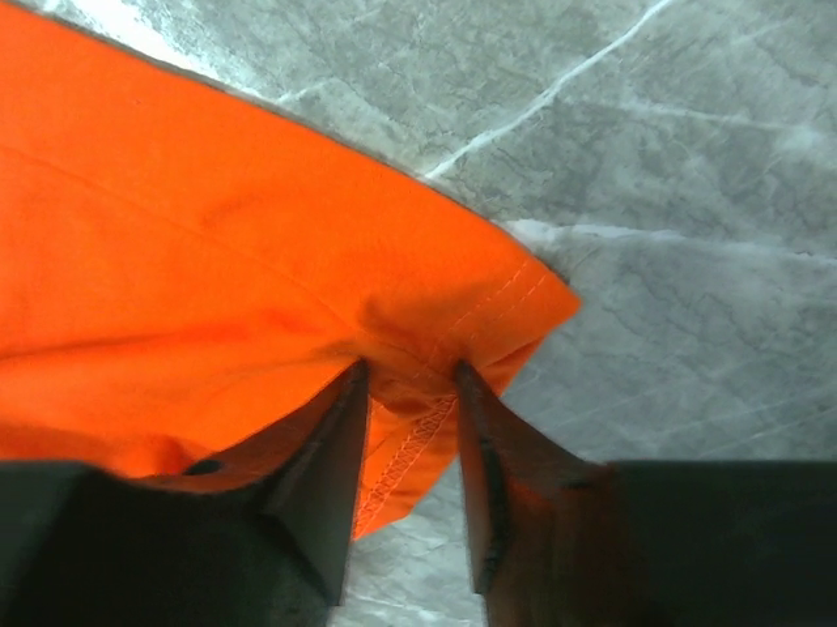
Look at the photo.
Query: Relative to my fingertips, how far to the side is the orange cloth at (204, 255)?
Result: Left: 5.5 cm.
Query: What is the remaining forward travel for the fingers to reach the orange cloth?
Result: Roughly 1.8 cm.
